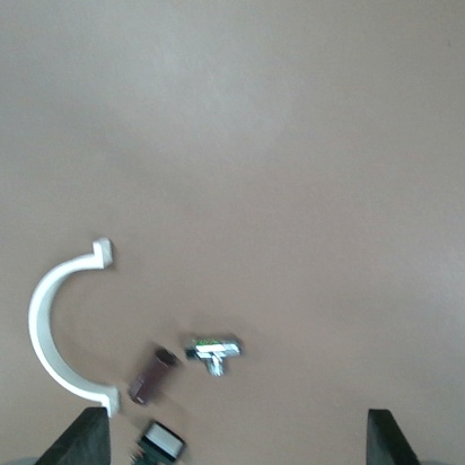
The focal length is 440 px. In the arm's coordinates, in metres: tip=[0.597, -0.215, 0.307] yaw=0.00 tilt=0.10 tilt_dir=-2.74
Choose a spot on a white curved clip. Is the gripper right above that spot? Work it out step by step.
White curved clip: at (99, 260)
Spot straight below the gripper: (283, 287)
Gap right in the picture ≈ -0.196 m
Gap up in the picture ≈ 0.035 m
Picture right, in the arm's axes = (cos(yaw), sin(yaw)) = (cos(0.00), sin(0.00)) = (1.000, 0.000)
Picture up, in the arm's axes = (-sin(yaw), cos(yaw)) = (0.000, 1.000)
Move = gap right × picture right + gap up × picture up = -0.196 × (1.000, 0.000) + 0.035 × (0.000, 1.000) = (-0.196, 0.035) m
Target = tip + move = (0.597, -0.215) + (-0.196, 0.035) = (0.401, -0.180) m
Distance to move = √((-0.196)² + 0.035²) = 0.199 m
Lined up (within 0.02 m)? 0.199 ≥ 0.02, so no
